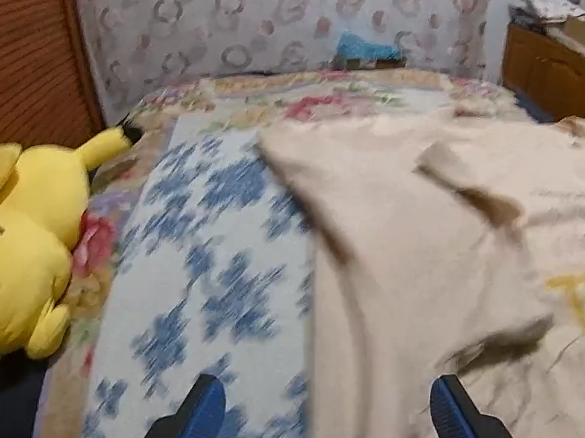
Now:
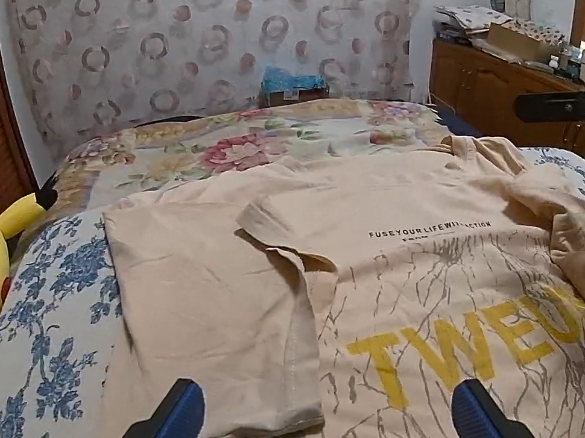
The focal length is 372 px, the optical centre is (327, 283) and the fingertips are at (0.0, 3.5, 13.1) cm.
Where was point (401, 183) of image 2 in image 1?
[543, 151]
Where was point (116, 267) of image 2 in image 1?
[293, 185]
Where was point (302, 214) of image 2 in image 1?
[476, 161]
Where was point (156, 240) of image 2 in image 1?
[338, 163]
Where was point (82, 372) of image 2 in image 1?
[270, 287]
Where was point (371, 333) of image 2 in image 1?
[560, 272]
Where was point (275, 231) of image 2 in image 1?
[461, 172]
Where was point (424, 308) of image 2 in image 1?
out of view
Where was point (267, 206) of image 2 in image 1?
[453, 148]
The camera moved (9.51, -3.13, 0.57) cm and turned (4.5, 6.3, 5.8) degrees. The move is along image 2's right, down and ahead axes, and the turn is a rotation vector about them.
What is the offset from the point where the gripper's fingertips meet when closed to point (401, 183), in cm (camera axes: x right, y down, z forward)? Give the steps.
In image 1: (543, 151)
Lens distortion: too large to triangulate
Estimated depth ≈ 32.1 cm
Right of the camera ≈ 6.6 cm
Down from the camera ≈ -9.0 cm
From the fingertips = (right, down, depth) − fingertips = (6.6, -9.0, 32.1) − (0.0, 3.5, 13.1) = (6.6, -12.5, 19.0) cm
Would the fingertips close on that exact spot? no
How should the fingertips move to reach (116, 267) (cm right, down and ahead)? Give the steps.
In image 1: (293, 185)
Lens distortion: too large to triangulate
Estimated depth ≈ 22.6 cm
Right of the camera ≈ -14.6 cm
Down from the camera ≈ -1.1 cm
From the fingertips = (right, down, depth) − fingertips = (-14.6, -1.1, 22.6) − (0.0, 3.5, 13.1) = (-14.6, -4.6, 9.5) cm
Would the fingertips close on that exact spot? no
